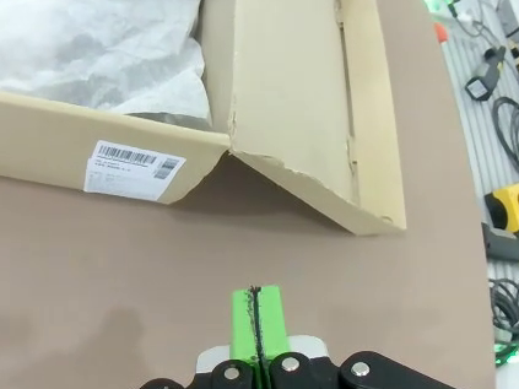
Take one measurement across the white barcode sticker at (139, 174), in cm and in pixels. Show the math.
True span ≈ 5.1 cm
Opposite edges: (88, 165), (171, 181)
Apparent span = √((171 - 88)² + (181 - 165)²) = 85 px
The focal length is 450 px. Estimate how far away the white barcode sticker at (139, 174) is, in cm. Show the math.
Distance = focal length · true span / apparent span = 450 · 5.1 / 85 = 27.0 cm
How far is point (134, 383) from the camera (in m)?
0.279
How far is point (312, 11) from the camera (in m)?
0.401
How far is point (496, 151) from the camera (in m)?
0.765
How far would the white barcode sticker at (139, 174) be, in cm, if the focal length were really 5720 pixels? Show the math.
Distance = focal length · true span / apparent span = 5720 · 5.1 / 85 = 343.2 cm
